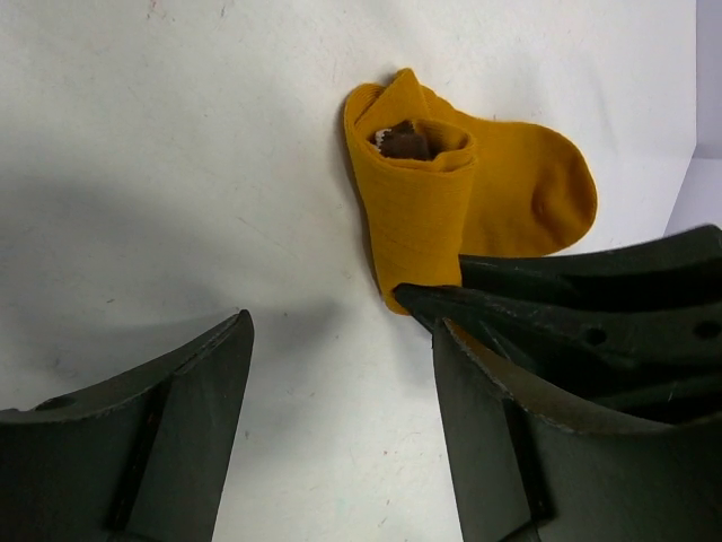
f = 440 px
Taken left-right from the claw, the sock at column 492, row 189 is located 7.8 centimetres to the right.
The gripper's remaining advance to be level with the sock at column 492, row 189 is 11.1 centimetres.
